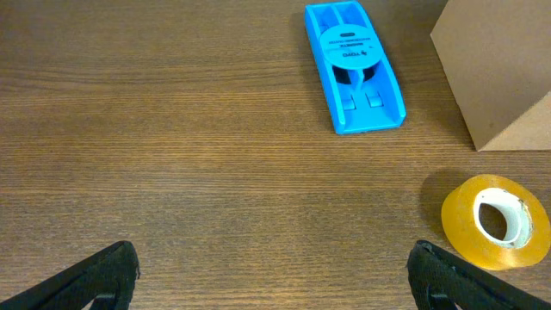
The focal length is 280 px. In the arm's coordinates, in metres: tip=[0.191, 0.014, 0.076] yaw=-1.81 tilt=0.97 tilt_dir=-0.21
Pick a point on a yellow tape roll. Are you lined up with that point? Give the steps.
Yellow tape roll: pixel (519, 251)
Where the gripper would land if lowered straight down: (280, 280)
Error right in the picture ≈ 0.139 m
Error up in the picture ≈ 0.014 m
Picture right, in the arm's axes = (cos(yaw), sin(yaw)) = (cos(-1.81), sin(-1.81)) = (-0.237, -0.972)
Picture up, in the arm's axes = (-sin(yaw), cos(yaw)) = (0.972, -0.237)
Move = error right · picture right + error up · picture up = 0.139 · (-0.237, -0.972) + 0.014 · (0.972, -0.237) = (-0.019, -0.138) m
Goal = tip + move = (0.191, 0.014) + (-0.019, -0.138) = (0.172, -0.124) m
Length of the move = √((-0.019)² + (-0.138)²) = 0.139 m
Lined up (within 0.02 m)? 0.139 ≥ 0.02, so no
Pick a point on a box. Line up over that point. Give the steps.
Box: pixel (491, 34)
Where the gripper would land if lowered straight down: (280, 280)
Error right in the picture ≈ 0.150 m
Error up in the picture ≈ 0.154 m
Picture right, in the arm's axes = (cos(yaw), sin(yaw)) = (cos(-1.81), sin(-1.81)) = (-0.237, -0.972)
Picture up, in the arm's axes = (-sin(yaw), cos(yaw)) = (0.972, -0.237)
Move = error right · picture right + error up · picture up = 0.150 · (-0.237, -0.972) + 0.154 · (0.972, -0.237) = (0.114, -0.182) m
Goal = tip + move = (0.191, 0.014) + (0.114, -0.182) = (0.305, -0.168) m
Length of the move = √(0.114² + (-0.182)²) = 0.215 m
Lined up already (within 0.02 m)? 0.215 ≥ 0.02, so no
